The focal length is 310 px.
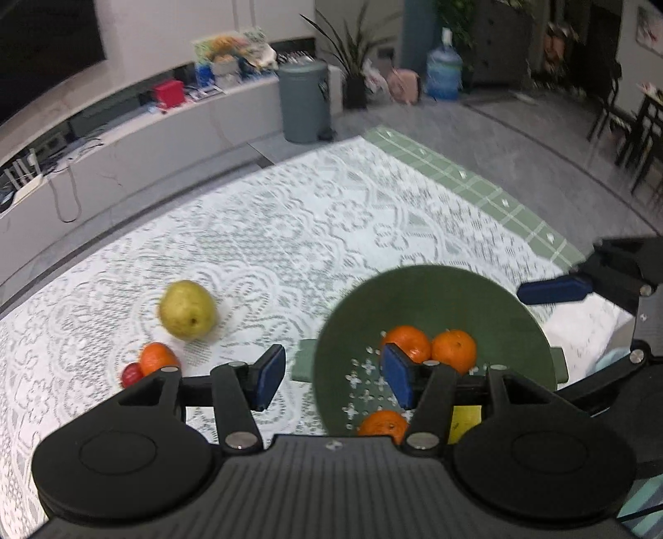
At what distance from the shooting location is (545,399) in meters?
0.066

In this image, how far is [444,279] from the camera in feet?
0.897

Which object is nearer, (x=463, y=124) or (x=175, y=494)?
(x=175, y=494)

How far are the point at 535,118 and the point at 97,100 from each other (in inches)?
121.34

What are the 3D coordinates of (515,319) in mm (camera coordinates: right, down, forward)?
(165, 39, 244)

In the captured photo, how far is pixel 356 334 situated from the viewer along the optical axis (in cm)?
27.2

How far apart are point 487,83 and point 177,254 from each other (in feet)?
9.837

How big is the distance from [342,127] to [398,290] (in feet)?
5.074

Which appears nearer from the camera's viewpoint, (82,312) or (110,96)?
(82,312)

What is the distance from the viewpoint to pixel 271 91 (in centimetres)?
136.2

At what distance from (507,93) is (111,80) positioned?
328.5cm

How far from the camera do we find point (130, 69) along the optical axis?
103.5cm

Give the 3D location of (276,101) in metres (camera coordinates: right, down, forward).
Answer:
(-0.299, -0.919, 1.422)

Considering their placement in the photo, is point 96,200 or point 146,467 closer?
point 146,467

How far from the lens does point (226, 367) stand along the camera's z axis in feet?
0.340

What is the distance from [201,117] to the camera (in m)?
1.250

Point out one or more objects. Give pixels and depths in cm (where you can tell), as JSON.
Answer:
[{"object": "white lace cloth", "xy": [289, 231]}, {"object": "small red fruit", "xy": [132, 373], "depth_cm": 26.1}, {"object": "green checked cloth", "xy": [476, 182], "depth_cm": 50.2}, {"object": "green bowl", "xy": [439, 290], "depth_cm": 28.0}, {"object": "plant", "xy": [352, 61], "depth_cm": 156.8}, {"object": "yellow-green pear", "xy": [187, 310], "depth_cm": 27.9}]

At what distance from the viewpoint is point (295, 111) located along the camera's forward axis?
1349 mm
